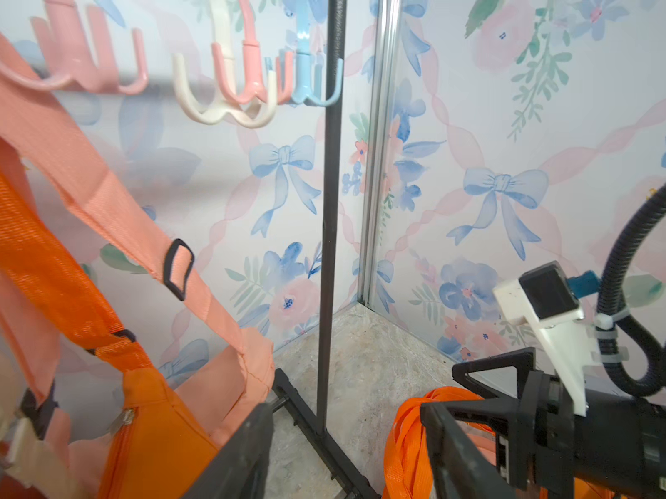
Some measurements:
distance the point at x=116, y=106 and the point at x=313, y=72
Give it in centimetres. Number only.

26.4

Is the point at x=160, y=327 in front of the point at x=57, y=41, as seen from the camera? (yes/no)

No.

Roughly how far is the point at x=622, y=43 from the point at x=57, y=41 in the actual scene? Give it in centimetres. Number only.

57.5

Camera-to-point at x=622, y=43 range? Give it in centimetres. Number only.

34.8

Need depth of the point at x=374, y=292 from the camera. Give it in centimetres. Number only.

83.4

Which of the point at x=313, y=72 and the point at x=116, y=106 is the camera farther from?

point at x=116, y=106

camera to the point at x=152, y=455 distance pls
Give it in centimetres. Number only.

25.5

